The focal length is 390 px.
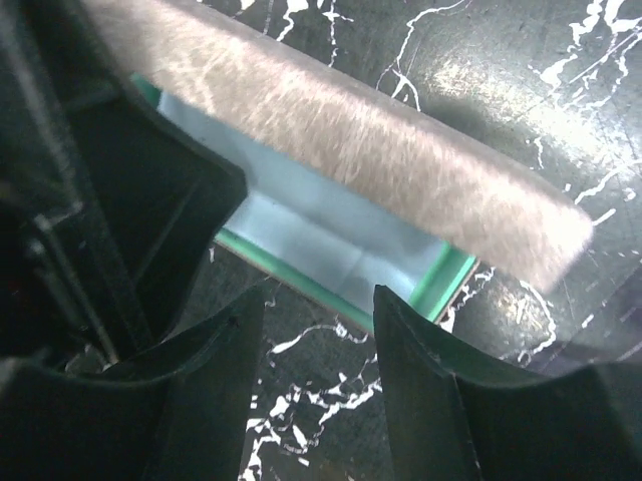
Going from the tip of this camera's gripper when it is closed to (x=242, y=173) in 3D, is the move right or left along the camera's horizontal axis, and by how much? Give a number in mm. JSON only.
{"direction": "left", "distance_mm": 28}

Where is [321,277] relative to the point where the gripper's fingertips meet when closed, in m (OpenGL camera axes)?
(0.001, 0.005, -0.031)

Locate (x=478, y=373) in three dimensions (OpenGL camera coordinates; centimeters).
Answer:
(2.8, -2.3, -7.0)

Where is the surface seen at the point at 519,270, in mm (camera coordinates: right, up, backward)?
(38, -5, -76)

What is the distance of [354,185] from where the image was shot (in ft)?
0.26

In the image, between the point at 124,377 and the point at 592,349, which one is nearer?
the point at 124,377

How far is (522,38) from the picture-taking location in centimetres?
13.5

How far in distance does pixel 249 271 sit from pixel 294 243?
30 millimetres

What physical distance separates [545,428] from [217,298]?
178mm

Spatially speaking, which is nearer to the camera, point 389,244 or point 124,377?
point 124,377

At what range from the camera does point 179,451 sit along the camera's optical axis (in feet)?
0.21

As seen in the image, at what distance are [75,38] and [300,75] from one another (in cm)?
3.9

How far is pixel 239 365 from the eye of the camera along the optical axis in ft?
0.34

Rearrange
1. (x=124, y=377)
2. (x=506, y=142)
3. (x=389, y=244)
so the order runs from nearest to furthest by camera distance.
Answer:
(x=124, y=377), (x=506, y=142), (x=389, y=244)

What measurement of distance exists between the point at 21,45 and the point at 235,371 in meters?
0.08

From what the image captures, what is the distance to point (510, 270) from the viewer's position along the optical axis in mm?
77

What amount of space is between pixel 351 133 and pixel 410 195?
0.67 inches

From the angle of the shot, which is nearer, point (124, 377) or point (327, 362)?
point (124, 377)

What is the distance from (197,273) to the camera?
124mm

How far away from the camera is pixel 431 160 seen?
75 mm

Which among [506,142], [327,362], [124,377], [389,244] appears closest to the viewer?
[124,377]

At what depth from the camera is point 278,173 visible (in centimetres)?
16.7

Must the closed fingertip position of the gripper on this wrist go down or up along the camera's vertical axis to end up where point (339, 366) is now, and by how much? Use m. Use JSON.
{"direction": "down", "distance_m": 0.040}

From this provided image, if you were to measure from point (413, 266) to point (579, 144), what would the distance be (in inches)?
2.92

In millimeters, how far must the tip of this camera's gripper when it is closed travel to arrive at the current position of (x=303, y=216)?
40

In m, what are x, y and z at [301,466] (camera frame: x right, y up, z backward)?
(-0.011, -0.123, -0.217)

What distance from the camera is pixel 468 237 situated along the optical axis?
77mm
